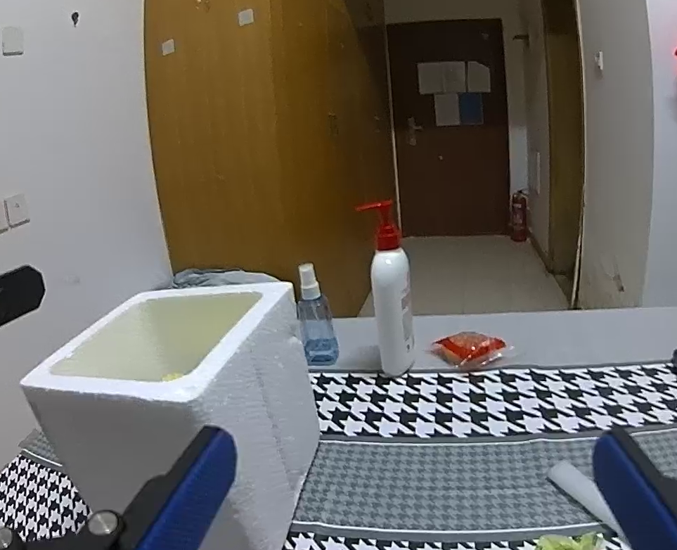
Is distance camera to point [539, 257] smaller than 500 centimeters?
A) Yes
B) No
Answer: A
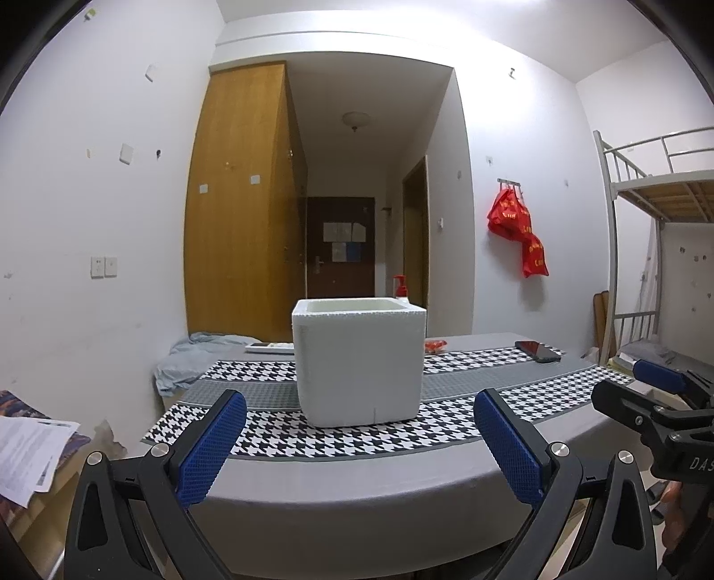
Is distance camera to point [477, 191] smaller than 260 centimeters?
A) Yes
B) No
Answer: A
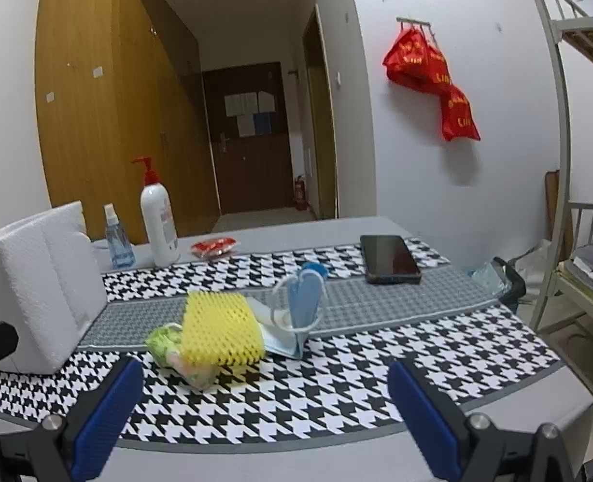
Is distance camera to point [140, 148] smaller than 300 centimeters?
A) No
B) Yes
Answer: B
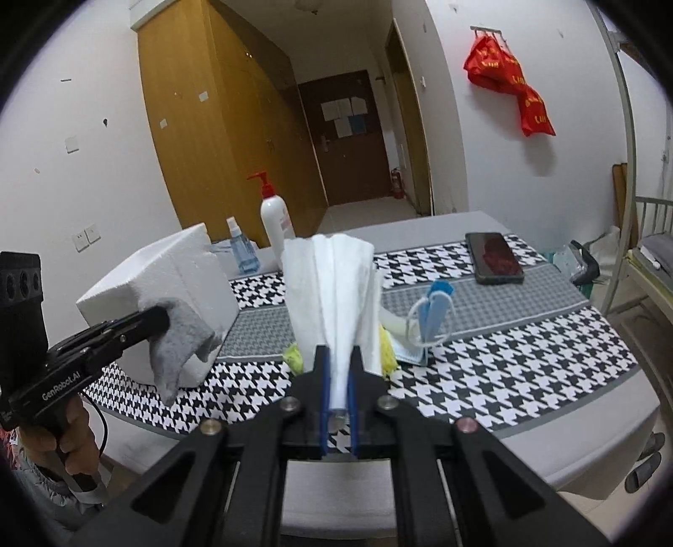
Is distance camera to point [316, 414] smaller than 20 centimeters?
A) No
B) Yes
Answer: B
